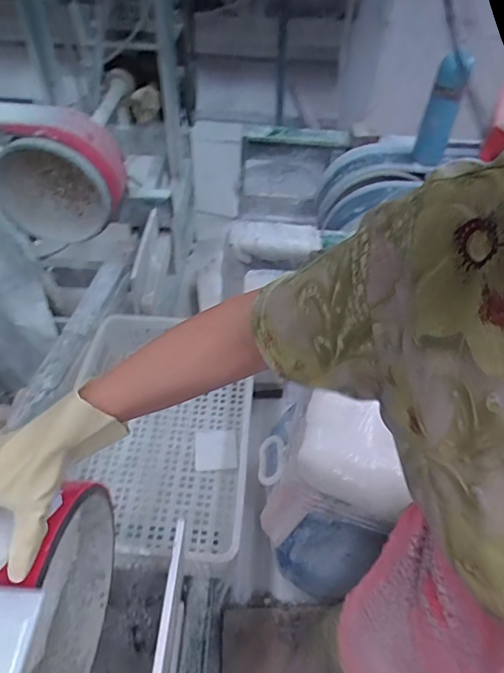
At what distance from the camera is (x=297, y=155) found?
116.0 cm

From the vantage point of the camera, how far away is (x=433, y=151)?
3.279 feet

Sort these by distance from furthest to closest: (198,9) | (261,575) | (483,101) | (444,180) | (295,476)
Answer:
(198,9) > (261,575) > (483,101) > (295,476) > (444,180)

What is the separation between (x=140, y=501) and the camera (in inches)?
40.58

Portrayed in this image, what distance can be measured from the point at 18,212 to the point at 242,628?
113.0 centimetres

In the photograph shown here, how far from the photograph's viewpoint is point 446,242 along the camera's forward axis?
0.705 feet

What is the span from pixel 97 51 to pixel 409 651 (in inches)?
64.37

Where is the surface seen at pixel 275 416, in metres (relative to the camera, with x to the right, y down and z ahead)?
(0.058, 0.198, 1.115)

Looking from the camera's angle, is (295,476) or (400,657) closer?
(400,657)

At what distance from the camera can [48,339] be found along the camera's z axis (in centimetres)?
124.1

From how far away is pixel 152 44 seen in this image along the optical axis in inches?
55.72

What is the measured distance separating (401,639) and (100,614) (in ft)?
1.347

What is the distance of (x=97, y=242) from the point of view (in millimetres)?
1505

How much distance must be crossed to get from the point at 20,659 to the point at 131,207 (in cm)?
118.1

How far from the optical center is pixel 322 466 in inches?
25.57

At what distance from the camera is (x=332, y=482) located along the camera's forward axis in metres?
0.649

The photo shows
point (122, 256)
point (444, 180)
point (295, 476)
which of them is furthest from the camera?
point (122, 256)

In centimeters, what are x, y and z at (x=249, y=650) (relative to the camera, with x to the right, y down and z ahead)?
(-0.6, 70.5, 101.3)

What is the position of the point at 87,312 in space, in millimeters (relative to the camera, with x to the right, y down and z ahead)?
(-428, -63, 1173)

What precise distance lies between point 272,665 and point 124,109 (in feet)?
5.447

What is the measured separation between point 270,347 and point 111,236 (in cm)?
125.9

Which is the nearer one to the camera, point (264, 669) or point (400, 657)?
point (400, 657)

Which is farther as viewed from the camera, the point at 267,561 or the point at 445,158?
the point at 267,561
